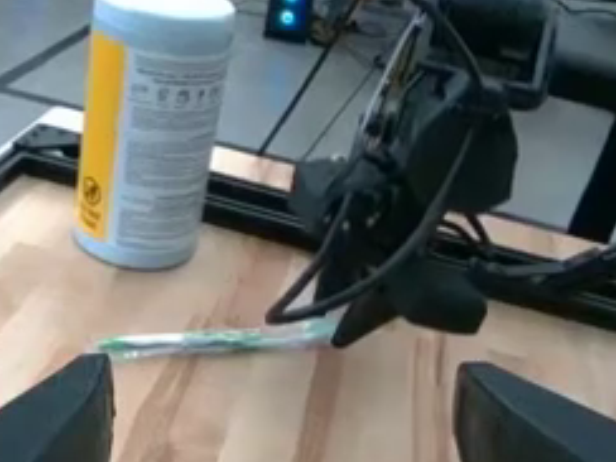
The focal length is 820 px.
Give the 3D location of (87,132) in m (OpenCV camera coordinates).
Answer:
(-0.176, -0.078, 0.635)

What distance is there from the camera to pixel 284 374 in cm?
58.5

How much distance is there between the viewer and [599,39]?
113.4cm

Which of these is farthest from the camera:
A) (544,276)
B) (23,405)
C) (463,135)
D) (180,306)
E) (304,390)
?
(544,276)

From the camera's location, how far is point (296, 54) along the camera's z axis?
14.334ft

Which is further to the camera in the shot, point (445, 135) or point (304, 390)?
point (304, 390)

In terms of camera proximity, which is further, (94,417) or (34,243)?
(34,243)

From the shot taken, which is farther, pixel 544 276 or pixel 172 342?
pixel 544 276

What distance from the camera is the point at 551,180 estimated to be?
3.250m

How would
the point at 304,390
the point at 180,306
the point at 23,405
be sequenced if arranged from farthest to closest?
the point at 180,306 → the point at 304,390 → the point at 23,405

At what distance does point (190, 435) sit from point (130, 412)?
0.139ft

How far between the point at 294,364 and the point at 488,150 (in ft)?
0.716

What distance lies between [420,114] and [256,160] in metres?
0.411

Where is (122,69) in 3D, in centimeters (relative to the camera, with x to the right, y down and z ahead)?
(-13.7, -11.8, 58.8)

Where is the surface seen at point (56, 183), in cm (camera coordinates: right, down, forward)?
(-24.2, -4.6, 76.3)

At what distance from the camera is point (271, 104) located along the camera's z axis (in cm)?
362.0

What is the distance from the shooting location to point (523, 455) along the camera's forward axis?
0.296ft

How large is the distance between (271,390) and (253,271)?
158mm

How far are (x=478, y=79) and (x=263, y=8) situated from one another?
440.8 centimetres

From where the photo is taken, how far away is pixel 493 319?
72.1 centimetres

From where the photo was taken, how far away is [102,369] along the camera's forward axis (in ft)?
0.322

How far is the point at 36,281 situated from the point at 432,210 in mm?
315

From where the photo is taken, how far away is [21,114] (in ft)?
9.837
